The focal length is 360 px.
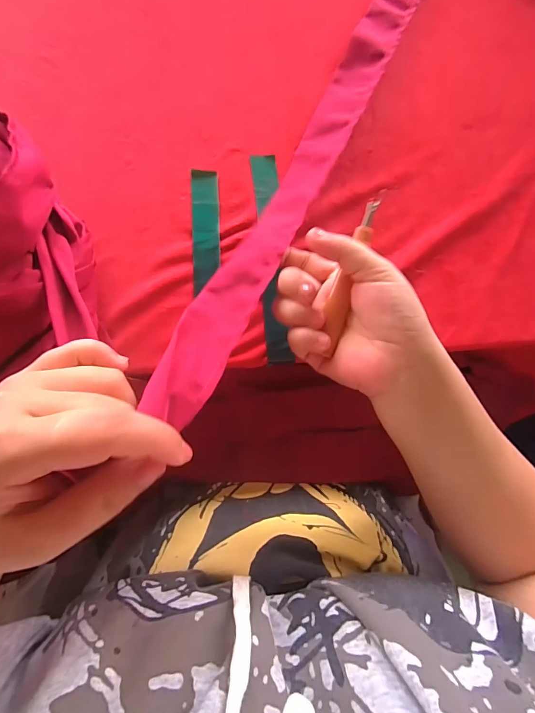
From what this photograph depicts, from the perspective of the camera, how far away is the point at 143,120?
11.79 inches

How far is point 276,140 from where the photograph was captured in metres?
0.311

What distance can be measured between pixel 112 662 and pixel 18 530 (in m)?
0.103

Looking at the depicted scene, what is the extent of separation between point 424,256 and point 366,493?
21.4 cm

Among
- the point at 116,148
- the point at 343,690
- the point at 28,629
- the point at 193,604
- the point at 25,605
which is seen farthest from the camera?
the point at 25,605

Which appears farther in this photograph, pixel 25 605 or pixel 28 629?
pixel 25 605

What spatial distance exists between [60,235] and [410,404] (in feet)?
0.842

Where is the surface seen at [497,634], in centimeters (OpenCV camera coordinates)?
(13.6, 16.3, 23.1)

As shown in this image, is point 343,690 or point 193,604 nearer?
point 343,690

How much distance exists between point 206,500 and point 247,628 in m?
0.126

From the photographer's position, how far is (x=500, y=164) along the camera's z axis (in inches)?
12.84

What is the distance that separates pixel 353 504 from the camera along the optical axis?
32.4cm

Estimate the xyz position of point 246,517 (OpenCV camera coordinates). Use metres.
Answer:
(-0.016, 0.123, 0.293)

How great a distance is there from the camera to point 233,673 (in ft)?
0.599

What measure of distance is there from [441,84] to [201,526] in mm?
447

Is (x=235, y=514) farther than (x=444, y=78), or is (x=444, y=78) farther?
(x=444, y=78)

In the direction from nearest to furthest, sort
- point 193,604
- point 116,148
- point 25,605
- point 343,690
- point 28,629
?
point 343,690
point 193,604
point 28,629
point 116,148
point 25,605

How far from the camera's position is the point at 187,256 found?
294 millimetres

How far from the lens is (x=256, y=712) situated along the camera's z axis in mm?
181

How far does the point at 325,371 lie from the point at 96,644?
198mm

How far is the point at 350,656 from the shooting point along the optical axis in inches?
8.06

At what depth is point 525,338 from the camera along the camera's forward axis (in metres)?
0.313

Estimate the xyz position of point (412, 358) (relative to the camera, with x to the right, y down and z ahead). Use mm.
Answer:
(88, 0, 223)
